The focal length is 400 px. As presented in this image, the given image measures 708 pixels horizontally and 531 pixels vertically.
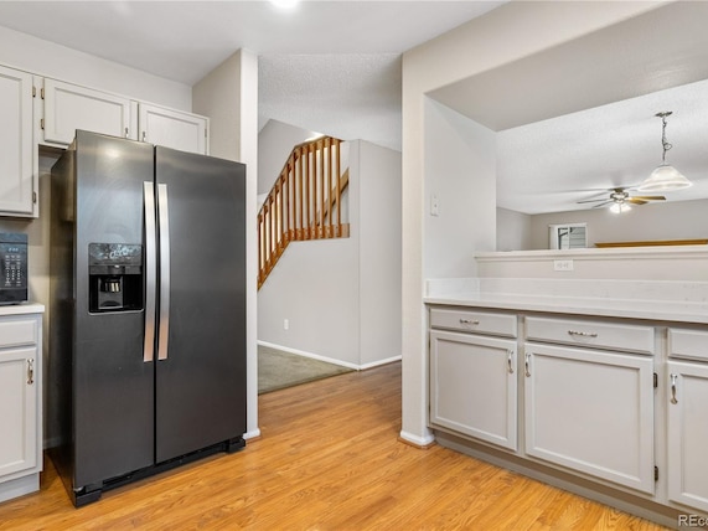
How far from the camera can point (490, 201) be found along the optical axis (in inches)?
119

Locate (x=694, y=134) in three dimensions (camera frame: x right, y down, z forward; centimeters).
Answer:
(348, -133, 400)

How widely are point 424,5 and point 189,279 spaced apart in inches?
74.9

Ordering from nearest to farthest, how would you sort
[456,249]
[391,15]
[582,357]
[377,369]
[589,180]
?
1. [582,357]
2. [391,15]
3. [456,249]
4. [377,369]
5. [589,180]

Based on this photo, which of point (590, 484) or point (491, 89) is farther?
point (491, 89)

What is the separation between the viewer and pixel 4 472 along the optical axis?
1.82 metres

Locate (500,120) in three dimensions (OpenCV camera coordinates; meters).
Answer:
(1.05, -1.03, 2.84)

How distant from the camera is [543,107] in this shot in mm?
2534

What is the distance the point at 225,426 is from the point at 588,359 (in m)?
1.93

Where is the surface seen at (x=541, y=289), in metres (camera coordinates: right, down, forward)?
(1.21, 0.16, 2.55)

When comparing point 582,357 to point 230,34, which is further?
point 230,34

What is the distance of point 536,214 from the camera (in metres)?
10.3

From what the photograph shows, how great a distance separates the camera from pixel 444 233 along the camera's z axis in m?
2.60

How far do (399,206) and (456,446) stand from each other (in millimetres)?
2863

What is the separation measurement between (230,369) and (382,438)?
105cm

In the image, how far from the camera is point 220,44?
2.50 meters

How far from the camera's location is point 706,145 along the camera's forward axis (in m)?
4.38

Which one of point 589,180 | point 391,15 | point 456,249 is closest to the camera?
point 391,15

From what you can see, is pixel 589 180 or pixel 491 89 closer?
pixel 491 89

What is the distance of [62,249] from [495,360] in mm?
2337

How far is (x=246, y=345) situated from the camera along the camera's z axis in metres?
2.40

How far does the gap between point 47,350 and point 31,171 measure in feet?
3.47

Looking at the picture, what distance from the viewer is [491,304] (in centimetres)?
211
